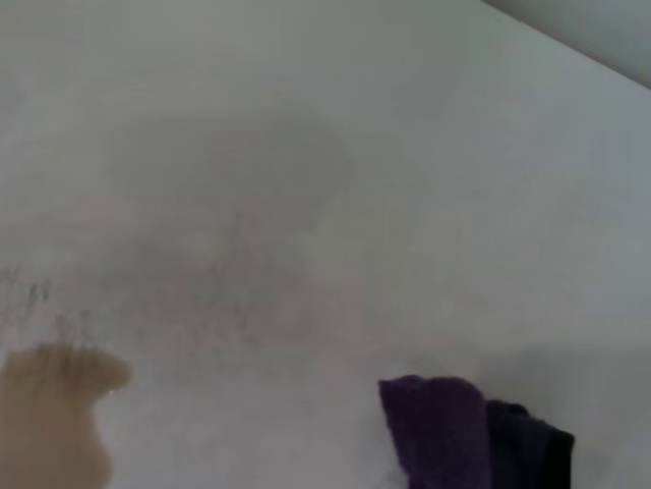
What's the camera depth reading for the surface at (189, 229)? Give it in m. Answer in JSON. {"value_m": 0.283}
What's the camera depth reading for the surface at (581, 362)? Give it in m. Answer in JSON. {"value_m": 0.288}
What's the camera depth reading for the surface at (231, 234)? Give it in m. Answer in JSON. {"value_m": 0.285}
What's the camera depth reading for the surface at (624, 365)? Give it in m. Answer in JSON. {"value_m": 0.290}
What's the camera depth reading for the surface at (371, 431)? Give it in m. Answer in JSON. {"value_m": 0.265}
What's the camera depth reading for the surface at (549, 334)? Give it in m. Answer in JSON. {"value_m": 0.290}
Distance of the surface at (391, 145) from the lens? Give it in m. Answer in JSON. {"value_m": 0.310}
